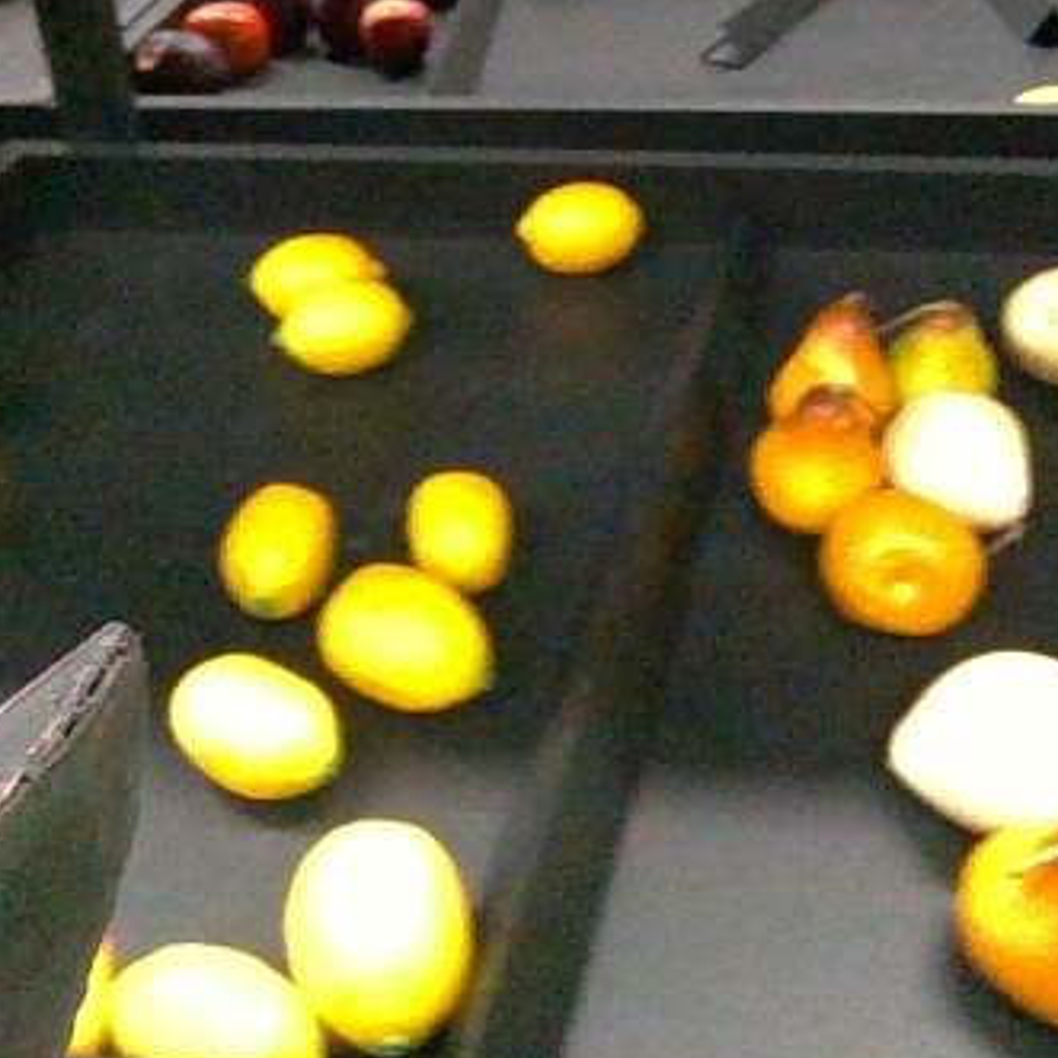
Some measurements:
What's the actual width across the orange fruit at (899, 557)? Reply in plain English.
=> That'd be about 8.0 centimeters.
